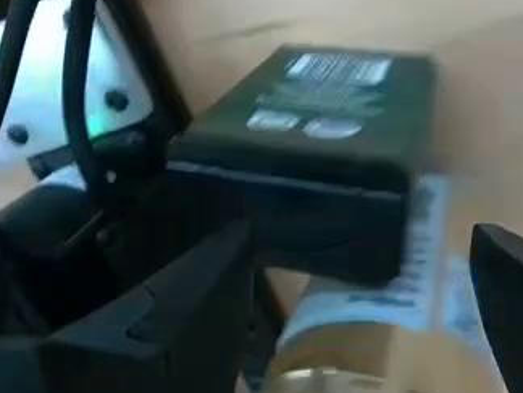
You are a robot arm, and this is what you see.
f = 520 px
You point straight at the tan cylinder at x=344, y=385 after moving 0 cm left and 2 cm down.
Measured along the approach axis, the fingertips are short of the dark block at x=313, y=151 by 1 cm.
You point straight at the dark block at x=313, y=151 after moving 1 cm left and 2 cm up.
